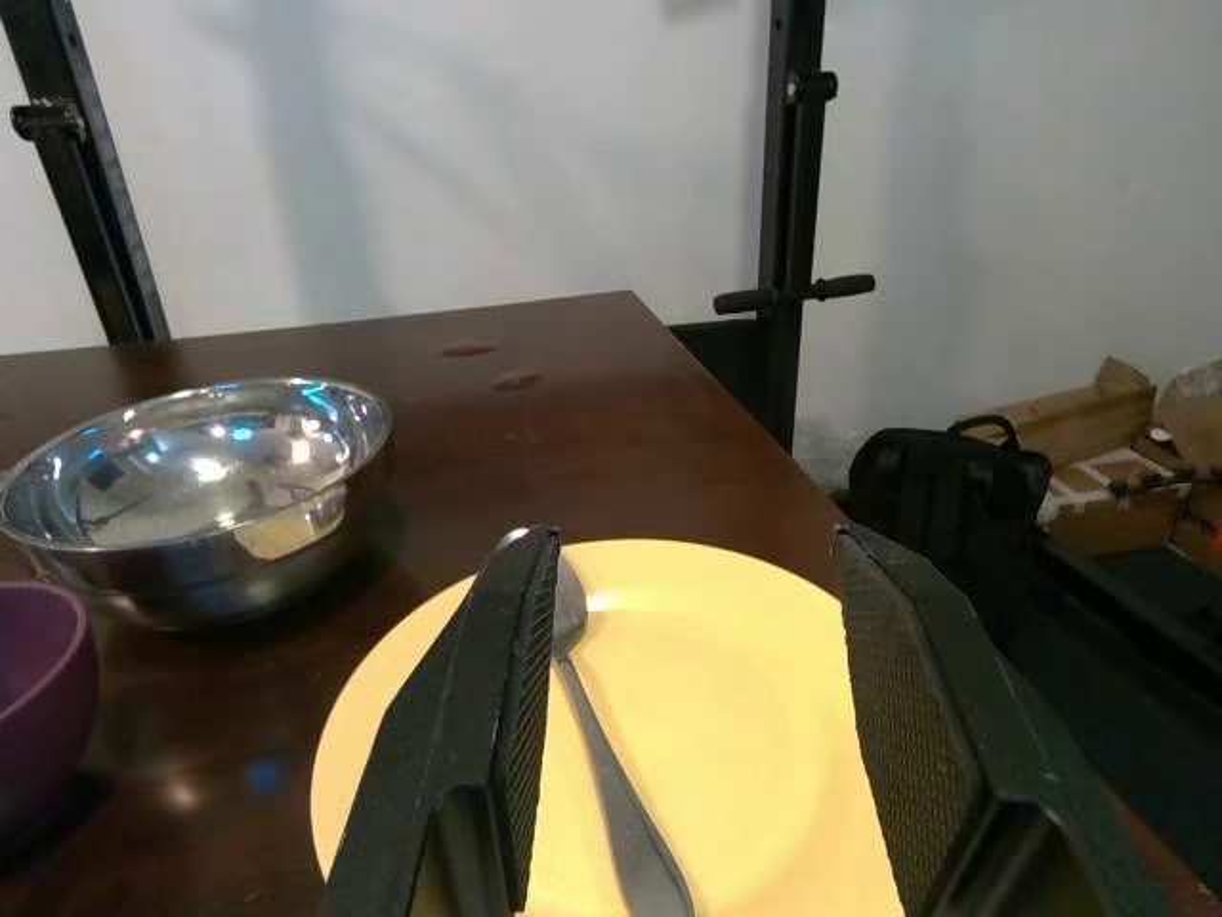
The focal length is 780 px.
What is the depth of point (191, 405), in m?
0.40
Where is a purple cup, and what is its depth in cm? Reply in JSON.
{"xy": [35, 726], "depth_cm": 22.4}
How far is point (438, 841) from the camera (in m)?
0.06
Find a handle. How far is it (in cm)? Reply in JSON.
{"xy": [652, 883], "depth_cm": 21.5}
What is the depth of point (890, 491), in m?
1.12
